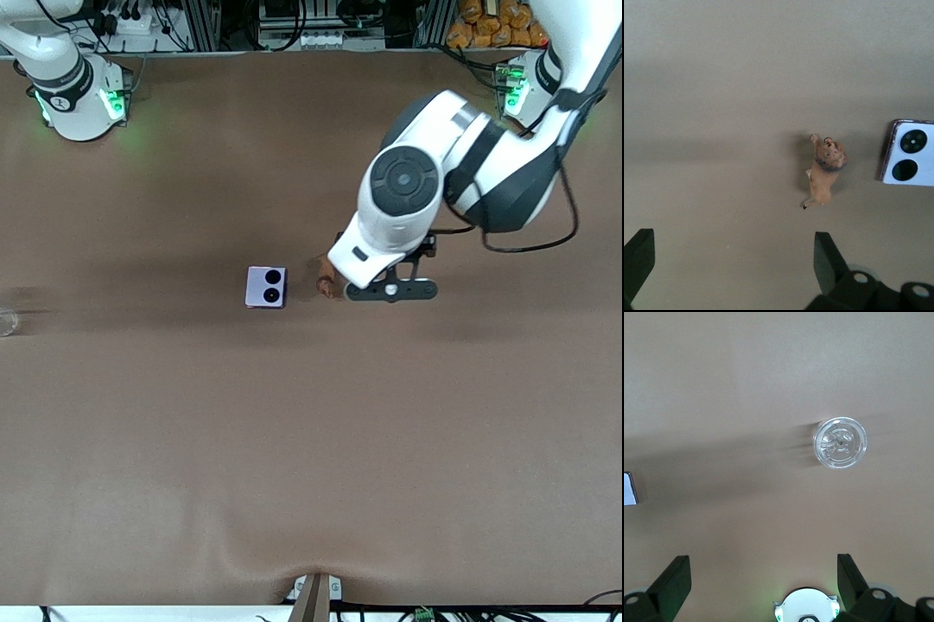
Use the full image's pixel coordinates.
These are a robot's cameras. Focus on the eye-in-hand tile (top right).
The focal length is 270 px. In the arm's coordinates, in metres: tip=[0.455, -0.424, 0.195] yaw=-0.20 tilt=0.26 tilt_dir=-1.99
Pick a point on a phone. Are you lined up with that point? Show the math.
Phone: pixel (919, 153)
Going straight down, the gripper lands at: (752, 140)
Gap right in the image ≈ 0.207 m
Gap up in the image ≈ -0.013 m
Image right, in the arm's axes = (cos(yaw), sin(yaw)) = (cos(-0.20), sin(-0.20)) = (0.980, -0.199)
Image up, in the arm's axes = (-sin(yaw), cos(yaw)) = (0.199, 0.980)
Move = gap right · image right + gap up · image up = 0.207 · (0.980, -0.199) + (-0.013) · (0.199, 0.980) = (0.200, -0.054) m
New position = tip + move = (0.455, -0.424) + (0.200, -0.054) = (0.655, -0.478) m
Distance to move = √(0.200² + (-0.054)²) = 0.207 m
Lined up (within 0.02 m)? 0.207 ≥ 0.02, so no
